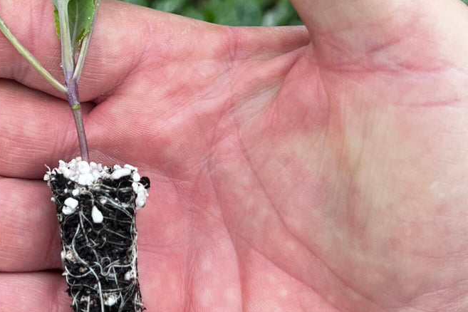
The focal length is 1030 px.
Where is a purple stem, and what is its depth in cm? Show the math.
Position in the image: (76, 113)
Edge pixels: (67, 72), (86, 162)
Size in pixels = √((86 - 67)² + (162 - 72)²) = 92 px
Physical size ≈ 2.3 cm
Depth = focal length × physical size / size in pixels = 1030 × 2.3 / 92 = 25.8 cm
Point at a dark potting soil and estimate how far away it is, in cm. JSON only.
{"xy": [105, 293], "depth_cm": 24.5}
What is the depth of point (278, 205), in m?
0.26
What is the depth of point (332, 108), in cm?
24.6
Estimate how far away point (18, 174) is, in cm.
27.3
